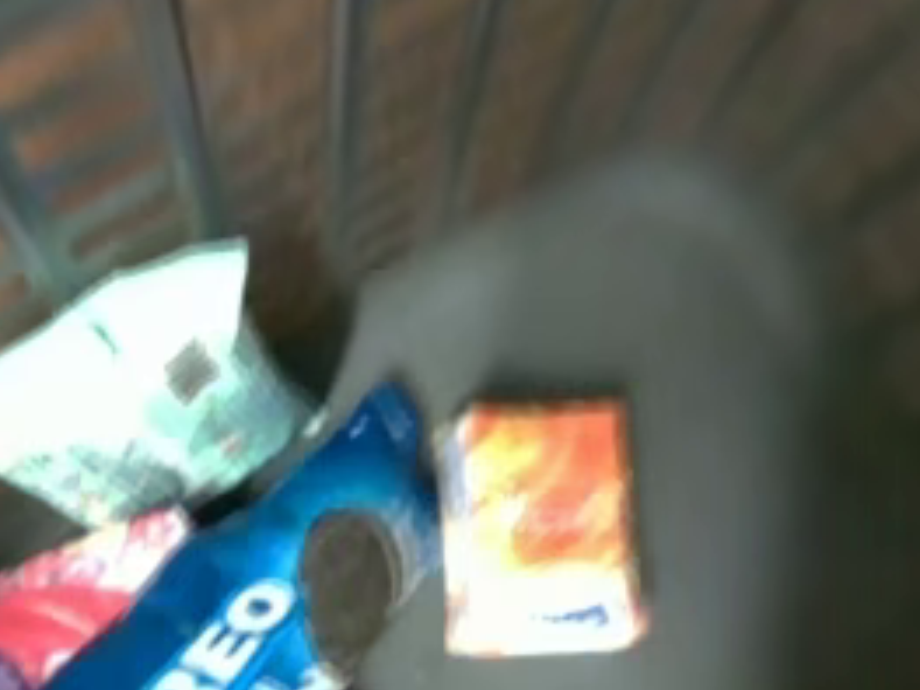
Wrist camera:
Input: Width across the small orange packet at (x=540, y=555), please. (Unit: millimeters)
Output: 57
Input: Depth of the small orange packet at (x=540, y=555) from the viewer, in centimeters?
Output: 34.5
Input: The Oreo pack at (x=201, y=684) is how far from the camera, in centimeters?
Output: 29.6
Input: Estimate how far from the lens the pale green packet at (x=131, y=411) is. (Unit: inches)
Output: 10.7
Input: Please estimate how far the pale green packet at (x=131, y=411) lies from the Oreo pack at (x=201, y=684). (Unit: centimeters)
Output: 7.6
